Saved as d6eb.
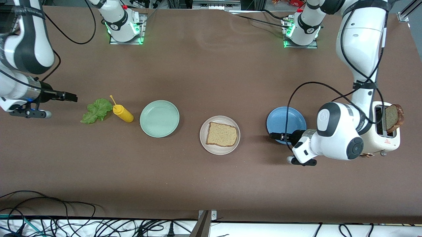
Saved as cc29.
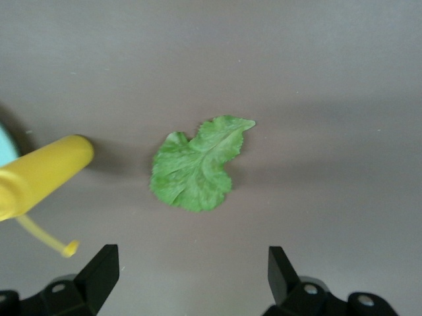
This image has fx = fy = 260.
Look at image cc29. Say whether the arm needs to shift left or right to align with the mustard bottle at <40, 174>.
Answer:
left
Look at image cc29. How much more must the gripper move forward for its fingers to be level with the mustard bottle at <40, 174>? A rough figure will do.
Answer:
9 centimetres
